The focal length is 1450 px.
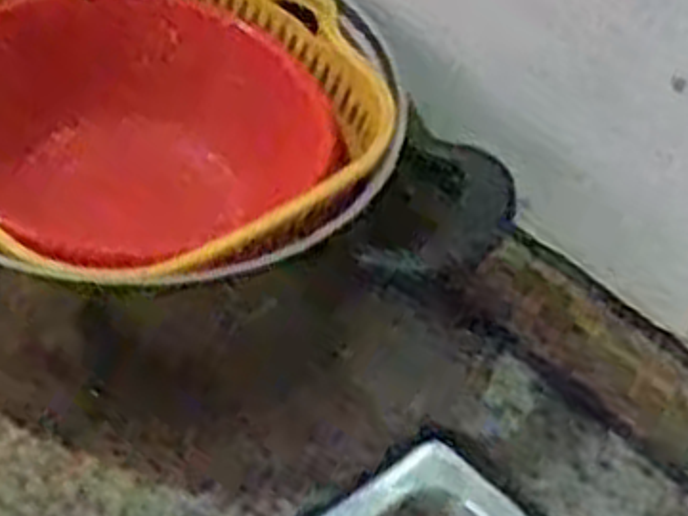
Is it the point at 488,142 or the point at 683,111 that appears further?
the point at 488,142

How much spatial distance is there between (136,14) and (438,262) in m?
0.178

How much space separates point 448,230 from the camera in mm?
657

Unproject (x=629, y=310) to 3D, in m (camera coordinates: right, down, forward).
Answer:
(0.124, 0.023, 0.647)

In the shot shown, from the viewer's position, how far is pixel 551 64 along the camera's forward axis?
61.8cm

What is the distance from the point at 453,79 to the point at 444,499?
0.610 ft

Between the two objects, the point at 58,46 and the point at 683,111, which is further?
the point at 58,46

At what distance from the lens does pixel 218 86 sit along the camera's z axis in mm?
668

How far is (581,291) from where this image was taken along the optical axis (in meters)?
0.653

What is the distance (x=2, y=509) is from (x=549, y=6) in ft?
1.016

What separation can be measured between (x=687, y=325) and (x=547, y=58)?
127mm

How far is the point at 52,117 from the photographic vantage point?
64.8 cm

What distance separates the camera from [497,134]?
0.645 meters

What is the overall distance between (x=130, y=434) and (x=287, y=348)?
0.079 meters

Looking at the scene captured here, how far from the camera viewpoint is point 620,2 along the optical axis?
58.9 cm

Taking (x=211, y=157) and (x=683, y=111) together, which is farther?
(x=211, y=157)

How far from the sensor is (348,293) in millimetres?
648

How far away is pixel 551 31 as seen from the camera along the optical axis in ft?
2.021

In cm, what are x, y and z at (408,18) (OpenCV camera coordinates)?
(2.8, -10.7, 66.5)

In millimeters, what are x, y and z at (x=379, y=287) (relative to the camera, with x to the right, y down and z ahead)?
(15, 13, 654)

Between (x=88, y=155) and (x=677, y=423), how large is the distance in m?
0.287
